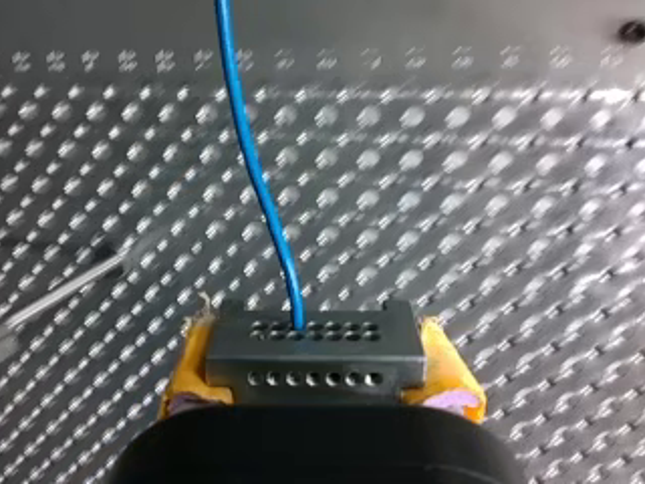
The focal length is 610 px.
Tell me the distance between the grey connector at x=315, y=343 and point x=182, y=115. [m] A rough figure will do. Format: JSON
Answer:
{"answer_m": 0.22}
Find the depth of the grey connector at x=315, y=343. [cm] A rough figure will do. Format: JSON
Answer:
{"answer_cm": 11}
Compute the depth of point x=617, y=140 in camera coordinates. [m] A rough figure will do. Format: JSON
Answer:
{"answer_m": 0.27}
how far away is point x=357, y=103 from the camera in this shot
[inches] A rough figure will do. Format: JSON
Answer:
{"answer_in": 11}
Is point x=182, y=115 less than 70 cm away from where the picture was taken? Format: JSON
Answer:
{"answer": true}
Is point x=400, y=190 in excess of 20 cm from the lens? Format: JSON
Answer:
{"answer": true}
